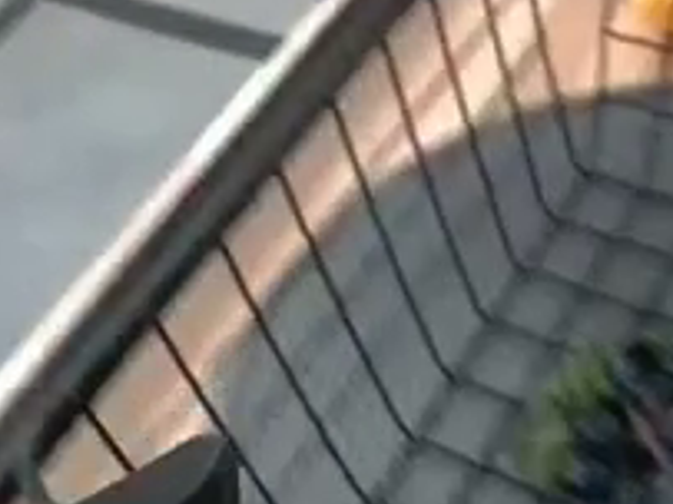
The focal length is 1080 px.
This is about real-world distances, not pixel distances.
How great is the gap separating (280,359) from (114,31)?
175.2 centimetres

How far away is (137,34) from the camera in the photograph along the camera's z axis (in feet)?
6.540

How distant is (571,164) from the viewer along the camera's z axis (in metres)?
0.446

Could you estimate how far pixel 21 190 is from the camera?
1.759m

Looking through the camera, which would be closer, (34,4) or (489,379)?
(489,379)

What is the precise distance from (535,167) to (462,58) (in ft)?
0.276

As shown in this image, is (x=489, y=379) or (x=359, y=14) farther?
(x=359, y=14)

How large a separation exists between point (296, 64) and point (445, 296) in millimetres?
151

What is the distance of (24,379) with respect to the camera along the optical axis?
16.17 inches

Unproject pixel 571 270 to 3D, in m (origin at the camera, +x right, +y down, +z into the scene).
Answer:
(0.091, 0.007, 0.410)

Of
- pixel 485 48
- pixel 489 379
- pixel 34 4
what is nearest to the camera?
pixel 489 379

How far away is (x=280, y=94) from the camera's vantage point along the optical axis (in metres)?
0.494

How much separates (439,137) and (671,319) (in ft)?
0.453

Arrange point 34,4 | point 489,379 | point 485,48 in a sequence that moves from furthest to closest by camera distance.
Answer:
point 34,4
point 485,48
point 489,379

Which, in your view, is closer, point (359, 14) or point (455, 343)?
point (455, 343)

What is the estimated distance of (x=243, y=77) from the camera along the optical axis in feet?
6.104

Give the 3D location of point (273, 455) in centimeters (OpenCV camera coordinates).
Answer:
(-2.2, 7.2, 37.9)

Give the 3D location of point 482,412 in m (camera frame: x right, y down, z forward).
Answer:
(0.052, 0.057, 0.375)

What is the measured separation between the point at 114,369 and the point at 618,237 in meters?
0.201

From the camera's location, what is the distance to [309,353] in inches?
15.95

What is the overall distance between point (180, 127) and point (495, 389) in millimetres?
1480

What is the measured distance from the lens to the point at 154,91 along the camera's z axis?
1.877m

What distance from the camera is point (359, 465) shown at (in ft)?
1.213
